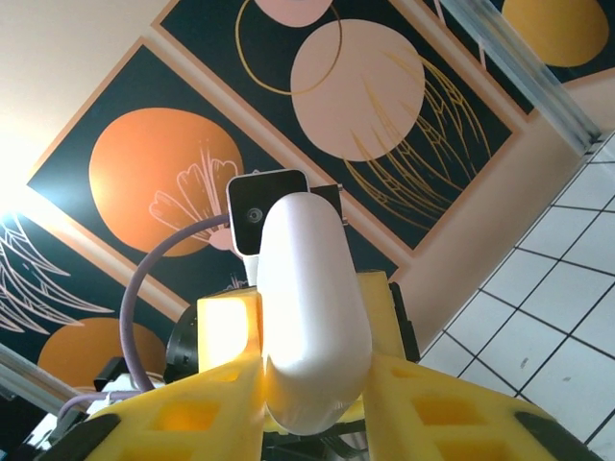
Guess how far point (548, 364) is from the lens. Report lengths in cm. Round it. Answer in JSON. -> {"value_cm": 49}
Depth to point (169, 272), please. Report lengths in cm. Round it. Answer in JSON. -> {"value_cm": 69}
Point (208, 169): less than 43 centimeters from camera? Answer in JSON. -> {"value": false}
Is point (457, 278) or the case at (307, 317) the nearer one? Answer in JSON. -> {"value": "case at (307, 317)"}
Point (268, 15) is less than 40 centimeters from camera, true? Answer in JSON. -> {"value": false}
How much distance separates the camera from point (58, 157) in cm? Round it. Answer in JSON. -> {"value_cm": 64}
